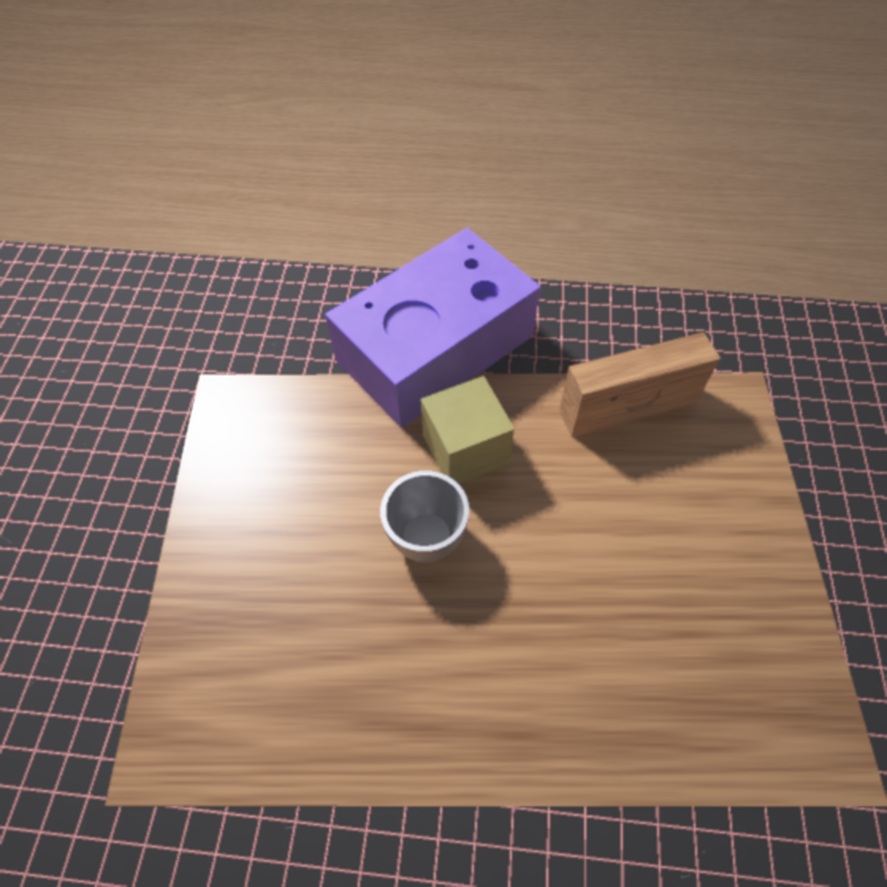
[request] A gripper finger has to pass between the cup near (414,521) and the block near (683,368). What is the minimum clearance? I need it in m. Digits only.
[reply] 0.095
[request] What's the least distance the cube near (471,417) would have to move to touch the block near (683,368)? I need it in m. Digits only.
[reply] 0.047
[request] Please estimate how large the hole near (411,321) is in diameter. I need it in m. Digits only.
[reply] 0.038
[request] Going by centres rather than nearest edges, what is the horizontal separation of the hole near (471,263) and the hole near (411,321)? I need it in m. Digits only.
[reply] 0.066
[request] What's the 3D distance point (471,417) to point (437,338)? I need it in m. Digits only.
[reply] 0.060
